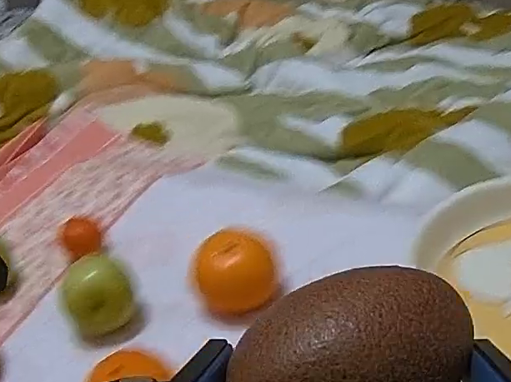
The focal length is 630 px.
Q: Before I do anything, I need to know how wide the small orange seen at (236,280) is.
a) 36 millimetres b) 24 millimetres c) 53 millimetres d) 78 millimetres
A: c) 53 millimetres
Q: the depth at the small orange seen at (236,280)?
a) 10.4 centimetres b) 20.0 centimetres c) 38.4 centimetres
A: c) 38.4 centimetres
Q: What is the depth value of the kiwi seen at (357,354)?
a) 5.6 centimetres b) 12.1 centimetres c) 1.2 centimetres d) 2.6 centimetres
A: b) 12.1 centimetres
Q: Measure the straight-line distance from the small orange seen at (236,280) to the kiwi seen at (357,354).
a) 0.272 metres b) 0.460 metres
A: a) 0.272 metres
